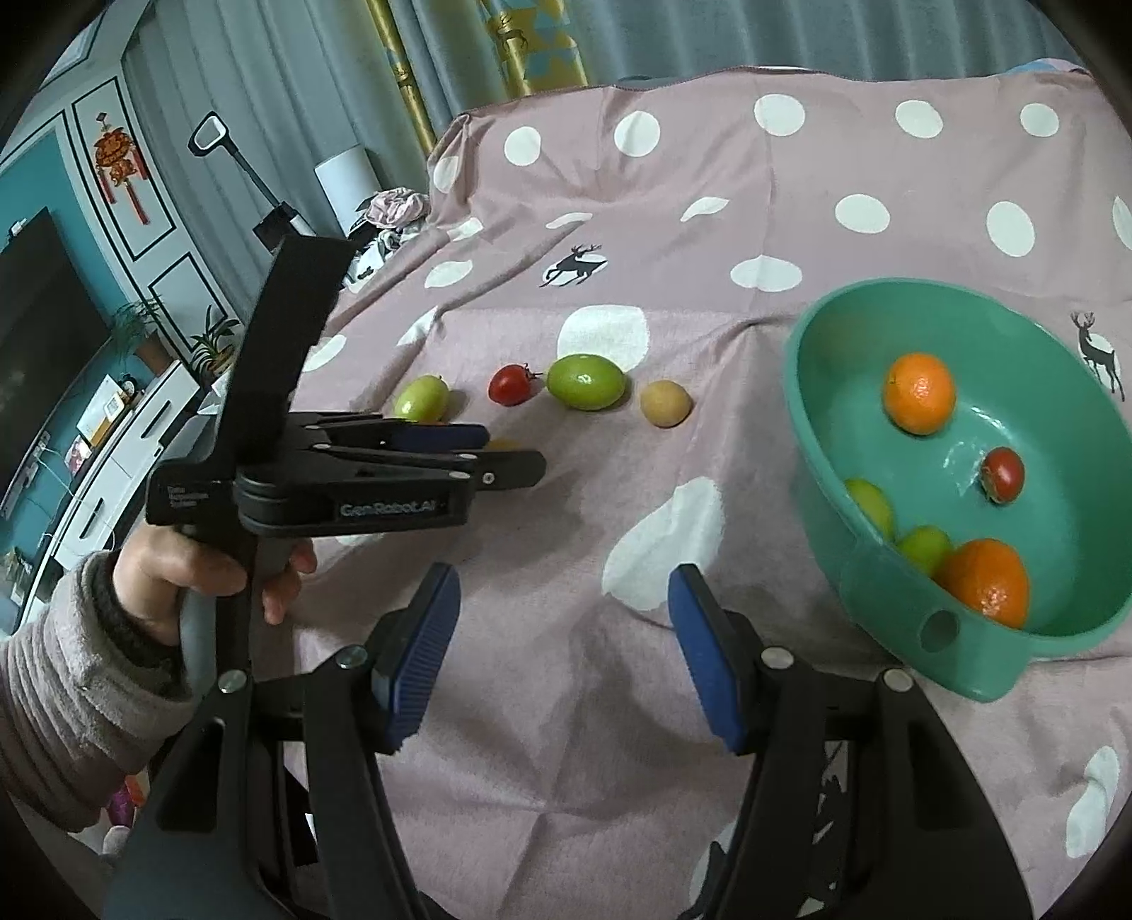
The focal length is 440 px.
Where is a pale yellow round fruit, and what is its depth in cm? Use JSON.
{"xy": [666, 404], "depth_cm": 24.0}
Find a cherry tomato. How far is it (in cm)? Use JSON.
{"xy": [509, 388], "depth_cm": 29.3}
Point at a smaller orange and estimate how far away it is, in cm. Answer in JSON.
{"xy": [917, 384], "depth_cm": 17.3}
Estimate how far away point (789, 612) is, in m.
0.159
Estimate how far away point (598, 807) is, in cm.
10.5
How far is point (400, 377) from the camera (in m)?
0.345
